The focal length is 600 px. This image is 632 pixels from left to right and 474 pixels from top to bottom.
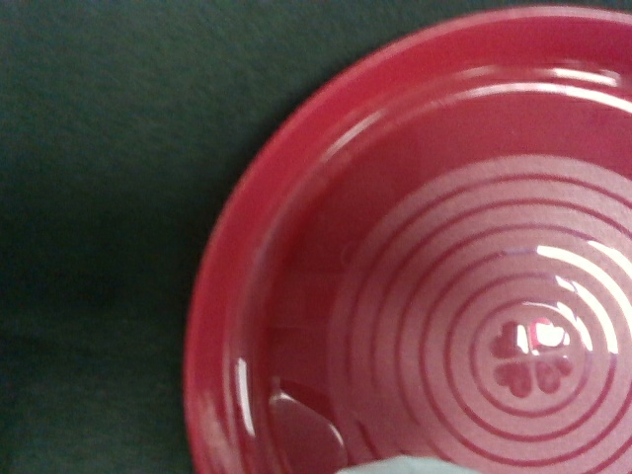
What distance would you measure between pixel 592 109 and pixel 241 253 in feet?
0.345

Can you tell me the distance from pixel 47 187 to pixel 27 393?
0.060 m

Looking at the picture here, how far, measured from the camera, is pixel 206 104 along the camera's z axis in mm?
175

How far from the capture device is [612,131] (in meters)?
0.169

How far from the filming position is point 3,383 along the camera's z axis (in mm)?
175

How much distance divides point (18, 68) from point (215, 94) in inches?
2.28

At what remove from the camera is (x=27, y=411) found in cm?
17.5

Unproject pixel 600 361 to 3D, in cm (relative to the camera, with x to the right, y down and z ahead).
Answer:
(7.9, 3.5, 16.9)

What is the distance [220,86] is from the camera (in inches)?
6.90

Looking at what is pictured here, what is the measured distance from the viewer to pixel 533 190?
0.170 meters

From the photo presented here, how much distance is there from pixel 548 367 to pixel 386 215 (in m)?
0.062

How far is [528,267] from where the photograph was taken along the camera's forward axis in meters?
0.170

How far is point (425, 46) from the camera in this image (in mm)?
155

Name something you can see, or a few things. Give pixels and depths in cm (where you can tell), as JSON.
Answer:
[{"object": "plate", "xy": [416, 276], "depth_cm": 17.1}, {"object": "clear droplet", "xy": [301, 425]}]

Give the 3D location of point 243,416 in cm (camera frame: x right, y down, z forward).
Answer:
(-2.1, 5.0, 16.9)
